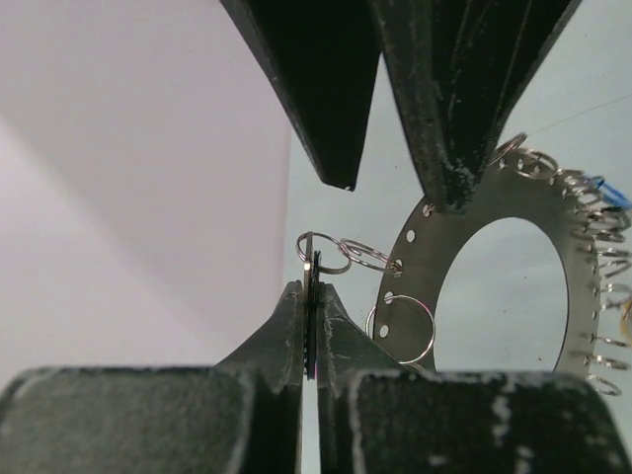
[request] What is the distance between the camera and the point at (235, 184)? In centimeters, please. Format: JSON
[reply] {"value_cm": 78.5}
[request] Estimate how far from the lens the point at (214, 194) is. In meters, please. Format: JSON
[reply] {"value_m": 0.761}
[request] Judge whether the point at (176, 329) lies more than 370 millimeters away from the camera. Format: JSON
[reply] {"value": true}
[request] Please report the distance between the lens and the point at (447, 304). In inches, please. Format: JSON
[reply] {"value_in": 17.2}
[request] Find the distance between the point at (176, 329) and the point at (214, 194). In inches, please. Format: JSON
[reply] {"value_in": 9.5}
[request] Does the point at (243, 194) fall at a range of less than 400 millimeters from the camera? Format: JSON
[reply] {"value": false}
